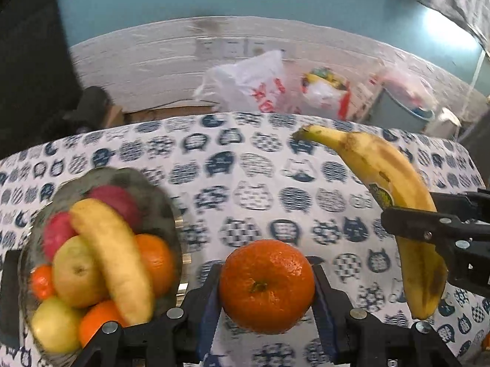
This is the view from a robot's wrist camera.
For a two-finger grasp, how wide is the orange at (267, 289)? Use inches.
Best guess: 1.7in.
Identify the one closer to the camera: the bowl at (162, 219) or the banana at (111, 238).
The banana is closest.
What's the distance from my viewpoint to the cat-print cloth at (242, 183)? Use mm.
Around 258mm.
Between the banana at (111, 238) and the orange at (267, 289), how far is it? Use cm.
12.5cm
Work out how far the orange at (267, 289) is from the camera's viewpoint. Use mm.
It's 89mm away.
